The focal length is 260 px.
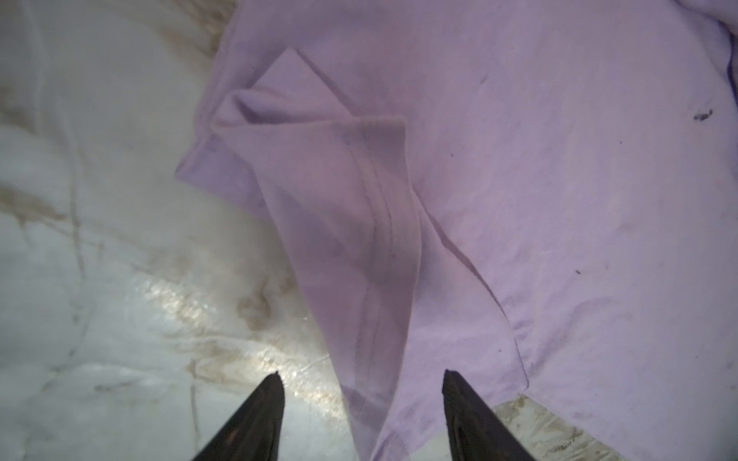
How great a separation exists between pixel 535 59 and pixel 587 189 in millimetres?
80

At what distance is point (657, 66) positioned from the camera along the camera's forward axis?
0.156 meters

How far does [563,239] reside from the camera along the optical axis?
16.0cm

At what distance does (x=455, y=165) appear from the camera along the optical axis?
0.128 meters

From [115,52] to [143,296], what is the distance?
3.09 inches

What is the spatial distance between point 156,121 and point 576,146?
0.203 metres

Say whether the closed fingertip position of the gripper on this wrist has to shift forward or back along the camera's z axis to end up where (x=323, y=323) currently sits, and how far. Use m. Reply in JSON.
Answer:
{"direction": "forward", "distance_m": 0.027}

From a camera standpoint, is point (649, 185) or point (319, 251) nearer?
point (319, 251)

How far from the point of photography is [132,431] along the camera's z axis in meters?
0.107

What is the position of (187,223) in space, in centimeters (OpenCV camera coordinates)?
(-6.7, -0.7, 9.9)

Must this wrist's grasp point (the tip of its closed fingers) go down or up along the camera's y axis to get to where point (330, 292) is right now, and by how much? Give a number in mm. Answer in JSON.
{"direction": "up", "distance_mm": 29}

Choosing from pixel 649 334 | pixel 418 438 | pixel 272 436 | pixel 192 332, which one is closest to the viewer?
pixel 272 436

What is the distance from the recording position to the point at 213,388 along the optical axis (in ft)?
0.373

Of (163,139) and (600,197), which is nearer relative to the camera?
(163,139)

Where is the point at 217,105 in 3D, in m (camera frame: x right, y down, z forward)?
(-0.054, -0.047, 0.095)

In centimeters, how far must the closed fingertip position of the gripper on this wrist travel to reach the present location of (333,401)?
4.9

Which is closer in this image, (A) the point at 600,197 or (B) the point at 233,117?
(B) the point at 233,117

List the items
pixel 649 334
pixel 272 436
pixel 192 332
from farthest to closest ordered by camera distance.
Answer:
pixel 649 334 → pixel 192 332 → pixel 272 436

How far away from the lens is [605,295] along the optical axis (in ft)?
0.602

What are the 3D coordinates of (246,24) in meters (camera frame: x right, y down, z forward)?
(-0.042, -0.073, 0.093)

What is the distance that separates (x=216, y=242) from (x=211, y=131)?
0.129ft

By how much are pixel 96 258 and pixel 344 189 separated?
3.65 inches

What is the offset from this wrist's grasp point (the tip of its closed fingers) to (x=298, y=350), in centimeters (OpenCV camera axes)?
(-3.0, -0.3, 2.8)

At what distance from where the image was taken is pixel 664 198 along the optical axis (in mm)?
182

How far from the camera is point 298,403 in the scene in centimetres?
12.8

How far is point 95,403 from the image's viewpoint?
101 mm
